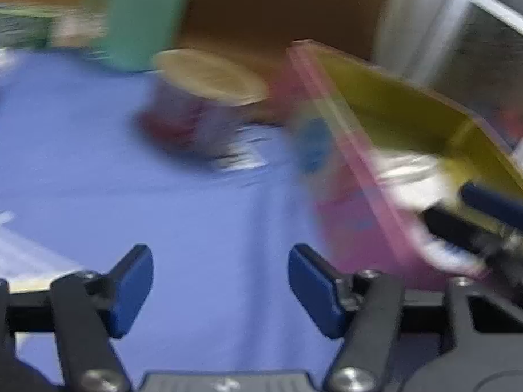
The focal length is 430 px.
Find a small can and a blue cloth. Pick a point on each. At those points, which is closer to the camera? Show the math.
Small can: at (202, 101), depth ≈ 30.7 cm
Blue cloth: at (56, 155), depth ≈ 27.0 cm
Compare the depths: 27.0 < 30.7
Answer: blue cloth
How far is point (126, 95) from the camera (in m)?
0.370
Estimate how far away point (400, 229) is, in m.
0.228
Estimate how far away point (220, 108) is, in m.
0.313
